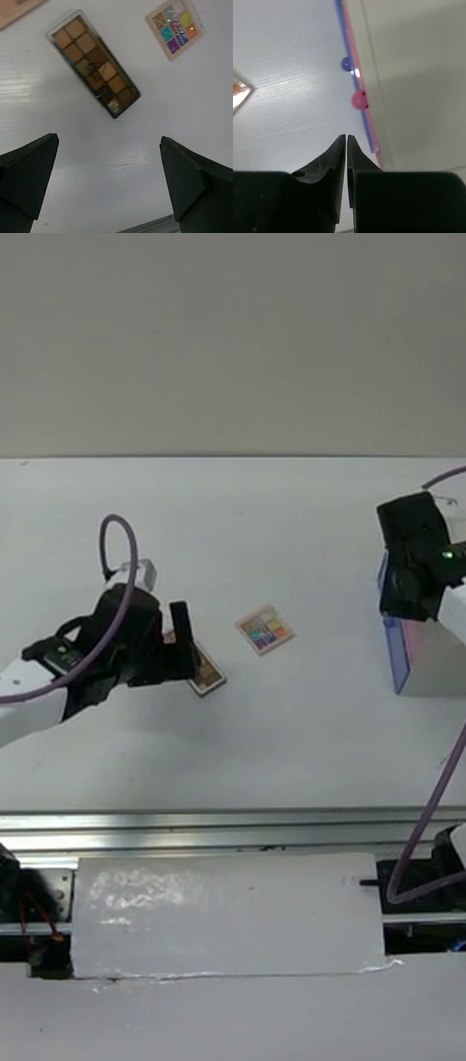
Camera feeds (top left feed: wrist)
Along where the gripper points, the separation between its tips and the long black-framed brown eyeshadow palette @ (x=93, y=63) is 12 cm.
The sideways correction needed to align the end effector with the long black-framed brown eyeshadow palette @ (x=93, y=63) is 2 cm left.
